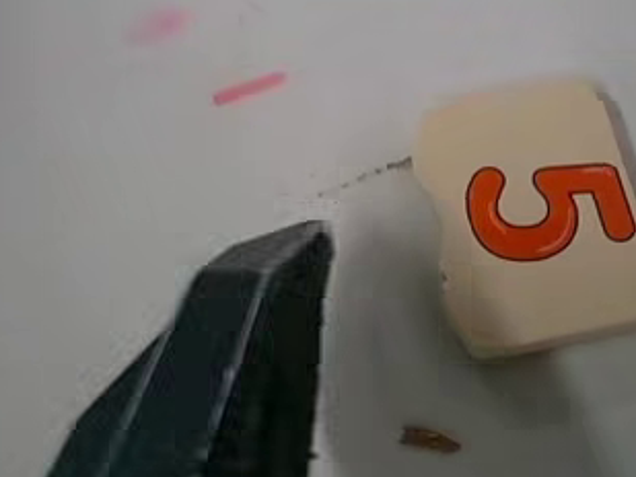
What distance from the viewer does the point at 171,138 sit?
0.404ft

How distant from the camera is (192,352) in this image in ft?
0.23

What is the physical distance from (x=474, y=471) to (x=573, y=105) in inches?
2.07

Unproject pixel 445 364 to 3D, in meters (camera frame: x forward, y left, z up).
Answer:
(0.101, -0.016, -0.016)

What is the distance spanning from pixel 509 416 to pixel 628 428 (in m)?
0.01

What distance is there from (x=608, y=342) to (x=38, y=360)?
7.4 centimetres

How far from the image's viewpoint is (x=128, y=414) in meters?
0.07

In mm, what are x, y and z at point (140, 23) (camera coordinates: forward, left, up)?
(133, 28, 35)

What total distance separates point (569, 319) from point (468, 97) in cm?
3.7

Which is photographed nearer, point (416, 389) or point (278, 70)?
point (416, 389)

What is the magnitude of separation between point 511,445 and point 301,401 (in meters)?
0.03

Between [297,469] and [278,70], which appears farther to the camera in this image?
[278,70]

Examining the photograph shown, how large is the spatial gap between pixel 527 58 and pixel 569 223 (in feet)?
0.09

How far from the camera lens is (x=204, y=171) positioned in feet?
0.39

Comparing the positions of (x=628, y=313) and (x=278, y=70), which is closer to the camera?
(x=628, y=313)

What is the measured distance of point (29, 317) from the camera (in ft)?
0.38

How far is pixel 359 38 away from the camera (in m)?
0.12

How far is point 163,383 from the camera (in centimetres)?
6.8

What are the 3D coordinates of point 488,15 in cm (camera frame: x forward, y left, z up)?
(12.0, -2.6, 3.5)

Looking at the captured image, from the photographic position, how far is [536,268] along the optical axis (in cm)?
10.2

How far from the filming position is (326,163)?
11.6 cm
